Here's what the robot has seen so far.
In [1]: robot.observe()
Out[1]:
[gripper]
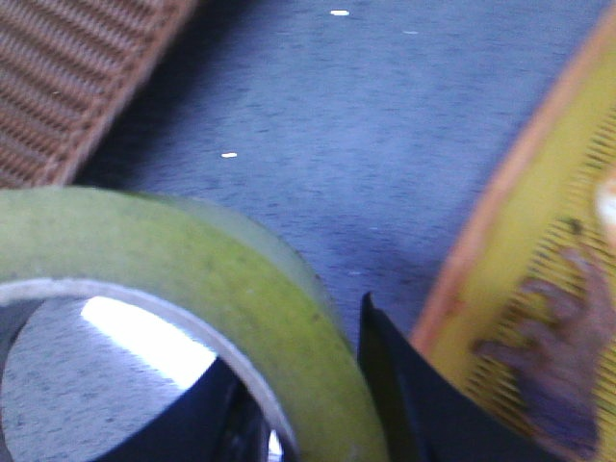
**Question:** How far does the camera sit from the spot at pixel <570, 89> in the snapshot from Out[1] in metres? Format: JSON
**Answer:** {"result_m": 0.253}

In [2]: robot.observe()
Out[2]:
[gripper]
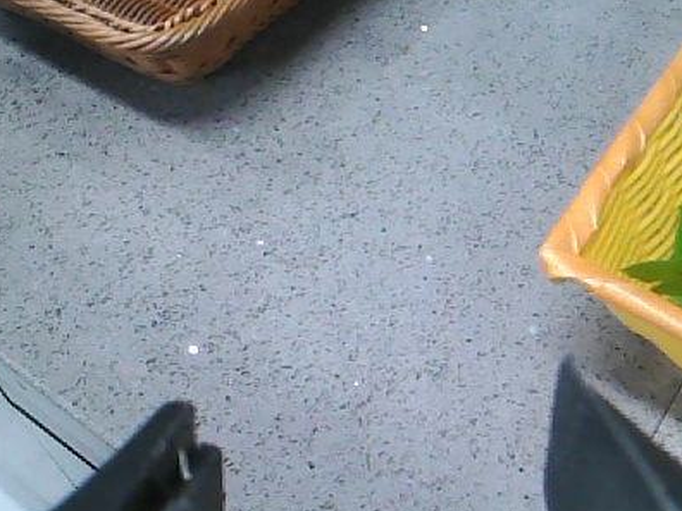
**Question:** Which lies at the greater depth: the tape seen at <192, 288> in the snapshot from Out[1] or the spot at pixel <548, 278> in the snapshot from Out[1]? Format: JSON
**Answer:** {"result": "spot at pixel <548, 278> in the snapshot from Out[1]"}

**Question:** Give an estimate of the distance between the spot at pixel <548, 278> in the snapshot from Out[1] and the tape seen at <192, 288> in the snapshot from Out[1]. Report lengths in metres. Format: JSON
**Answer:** {"result_m": 0.253}

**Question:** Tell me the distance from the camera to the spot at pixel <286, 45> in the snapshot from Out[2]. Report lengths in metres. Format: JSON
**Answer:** {"result_m": 0.491}

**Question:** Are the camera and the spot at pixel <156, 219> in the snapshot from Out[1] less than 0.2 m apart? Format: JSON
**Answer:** {"result": true}

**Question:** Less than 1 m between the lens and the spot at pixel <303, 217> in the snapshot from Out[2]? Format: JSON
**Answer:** {"result": true}

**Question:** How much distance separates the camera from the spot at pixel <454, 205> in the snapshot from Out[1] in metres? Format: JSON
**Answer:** {"result_m": 0.310}

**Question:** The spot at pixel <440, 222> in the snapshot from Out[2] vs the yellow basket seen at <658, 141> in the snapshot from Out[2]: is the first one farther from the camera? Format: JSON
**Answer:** {"result": true}

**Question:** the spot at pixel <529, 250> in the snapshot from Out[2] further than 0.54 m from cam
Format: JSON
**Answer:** {"result": false}

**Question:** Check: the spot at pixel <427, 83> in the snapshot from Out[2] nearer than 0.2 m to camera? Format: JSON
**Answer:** {"result": false}

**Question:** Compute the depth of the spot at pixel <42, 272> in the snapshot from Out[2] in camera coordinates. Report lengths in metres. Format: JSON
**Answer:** {"result_m": 0.402}

